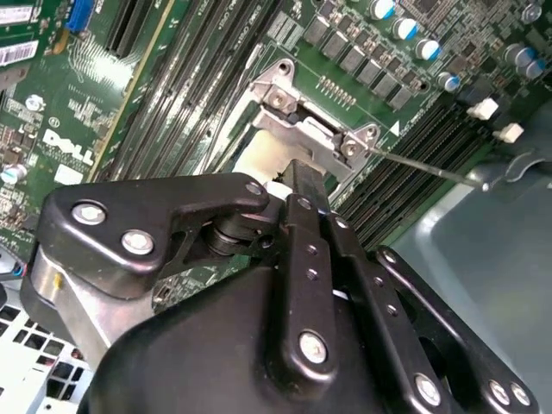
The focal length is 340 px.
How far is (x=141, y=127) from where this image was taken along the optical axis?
0.565 feet

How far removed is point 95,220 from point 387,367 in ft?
0.217

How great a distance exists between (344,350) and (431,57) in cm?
13.7

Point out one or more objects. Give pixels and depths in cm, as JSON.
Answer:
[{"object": "thin socket lever", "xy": [423, 166], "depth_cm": 14.1}, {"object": "pale chip", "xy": [258, 160], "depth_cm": 17.7}]

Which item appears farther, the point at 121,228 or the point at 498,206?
the point at 498,206

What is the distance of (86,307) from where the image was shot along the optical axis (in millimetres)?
65

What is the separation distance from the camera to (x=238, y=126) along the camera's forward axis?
6.89 inches

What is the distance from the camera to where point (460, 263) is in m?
0.176

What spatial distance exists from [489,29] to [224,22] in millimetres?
120

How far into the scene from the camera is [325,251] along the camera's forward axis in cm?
9.6

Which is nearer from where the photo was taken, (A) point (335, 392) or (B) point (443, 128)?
(A) point (335, 392)

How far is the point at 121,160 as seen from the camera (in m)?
0.181

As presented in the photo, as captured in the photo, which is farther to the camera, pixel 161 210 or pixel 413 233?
pixel 413 233

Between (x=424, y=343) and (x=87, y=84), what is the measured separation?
180 mm

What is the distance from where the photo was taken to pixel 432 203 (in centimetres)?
20.3

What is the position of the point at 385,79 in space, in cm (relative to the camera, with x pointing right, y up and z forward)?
(5.2, 5.9, 15.9)

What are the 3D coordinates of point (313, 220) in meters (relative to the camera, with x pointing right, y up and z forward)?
(0.013, -0.005, 0.115)

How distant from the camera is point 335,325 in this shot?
0.069 metres
